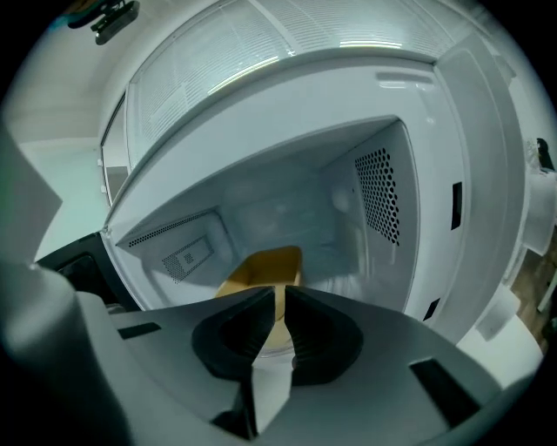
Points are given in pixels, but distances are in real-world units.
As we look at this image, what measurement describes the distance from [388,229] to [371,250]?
0.045 metres

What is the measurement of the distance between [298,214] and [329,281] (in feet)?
0.562

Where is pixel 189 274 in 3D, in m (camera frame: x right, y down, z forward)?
(-0.187, 0.113, 0.235)

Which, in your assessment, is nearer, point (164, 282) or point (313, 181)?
point (164, 282)

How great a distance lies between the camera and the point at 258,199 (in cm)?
32.2

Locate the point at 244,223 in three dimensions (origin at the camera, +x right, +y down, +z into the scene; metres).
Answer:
(-0.093, 0.005, 0.359)

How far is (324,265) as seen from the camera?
237mm

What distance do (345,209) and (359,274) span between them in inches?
3.46

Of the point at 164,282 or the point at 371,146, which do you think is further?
the point at 164,282

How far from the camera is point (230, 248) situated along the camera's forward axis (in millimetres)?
363

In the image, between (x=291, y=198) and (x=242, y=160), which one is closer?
(x=242, y=160)

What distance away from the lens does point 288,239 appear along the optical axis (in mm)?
342

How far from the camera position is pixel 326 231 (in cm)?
30.7

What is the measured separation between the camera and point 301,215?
31.5 centimetres

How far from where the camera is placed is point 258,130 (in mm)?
42

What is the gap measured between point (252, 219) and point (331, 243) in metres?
0.210

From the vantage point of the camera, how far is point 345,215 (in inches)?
6.46

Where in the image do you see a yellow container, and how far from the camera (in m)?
[271, 266], 0.241 m
